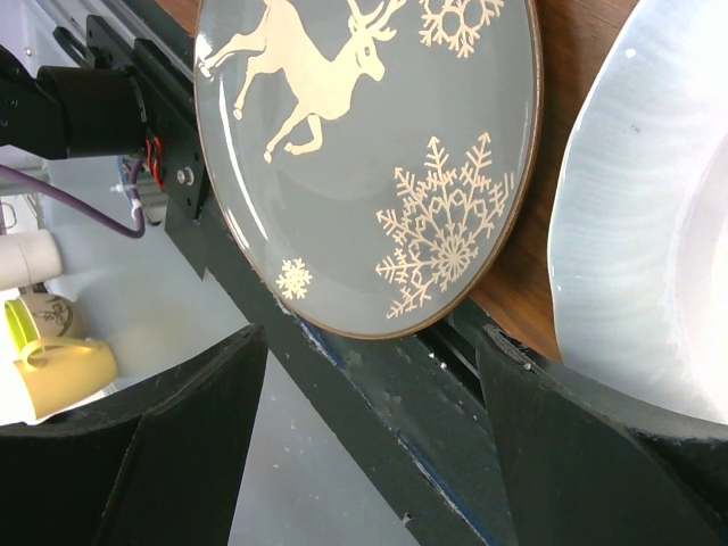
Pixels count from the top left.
left or right to line up w/ the white plate at (x=648, y=249)?
=> right
How much approach distance remains between the fingertips and the grey deer plate at (x=364, y=149) in meters? No need to be exact. Leave out the unit.
=> 0.10
Estimate the camera's range to the white plate at (x=648, y=249). I need it in meters. No need to be exact. Leave out the unit.
=> 0.12
